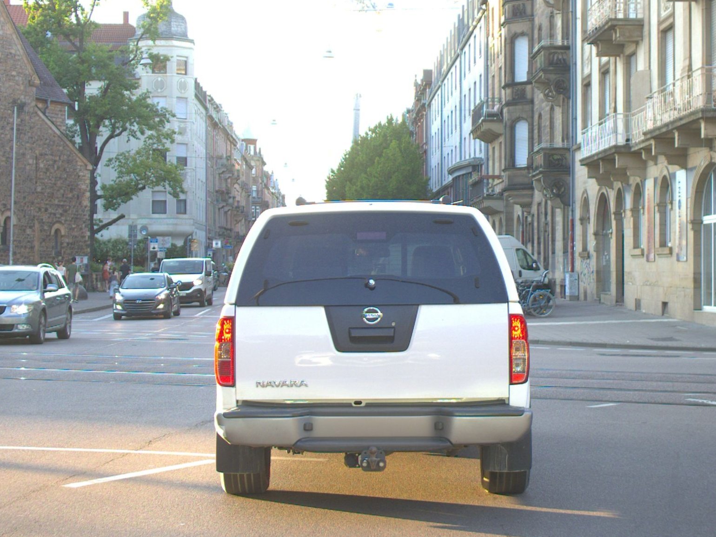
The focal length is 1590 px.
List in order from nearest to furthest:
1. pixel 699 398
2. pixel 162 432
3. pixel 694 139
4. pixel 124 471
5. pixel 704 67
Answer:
pixel 124 471 < pixel 162 432 < pixel 699 398 < pixel 694 139 < pixel 704 67

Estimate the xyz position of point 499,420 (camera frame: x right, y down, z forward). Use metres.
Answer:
(0.75, 0.80, 8.43)

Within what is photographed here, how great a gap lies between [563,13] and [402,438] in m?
56.6

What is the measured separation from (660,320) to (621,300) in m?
8.77

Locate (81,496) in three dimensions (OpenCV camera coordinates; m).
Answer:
(-1.76, 1.44, 10.15)

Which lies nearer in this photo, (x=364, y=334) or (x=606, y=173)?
(x=364, y=334)

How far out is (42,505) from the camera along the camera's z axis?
32.2ft

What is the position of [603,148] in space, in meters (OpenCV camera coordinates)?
(7.35, -3.59, 47.71)

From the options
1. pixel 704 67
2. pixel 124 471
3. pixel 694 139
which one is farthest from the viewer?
pixel 704 67

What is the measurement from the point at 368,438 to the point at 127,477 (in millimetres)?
3122

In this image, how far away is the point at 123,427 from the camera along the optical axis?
14298 mm

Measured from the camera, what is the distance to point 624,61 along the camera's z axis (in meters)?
49.3

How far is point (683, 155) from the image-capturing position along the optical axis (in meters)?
38.3

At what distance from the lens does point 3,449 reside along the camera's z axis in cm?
1263

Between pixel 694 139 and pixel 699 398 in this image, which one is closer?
pixel 699 398

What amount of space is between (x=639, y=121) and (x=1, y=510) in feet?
116

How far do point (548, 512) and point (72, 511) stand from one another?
2.83 meters

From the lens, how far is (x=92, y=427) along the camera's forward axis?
46.6 feet

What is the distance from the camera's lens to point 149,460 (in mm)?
11842

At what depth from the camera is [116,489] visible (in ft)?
34.2

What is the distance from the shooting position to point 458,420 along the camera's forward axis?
331 inches

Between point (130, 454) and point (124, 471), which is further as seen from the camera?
point (130, 454)

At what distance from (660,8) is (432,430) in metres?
37.2
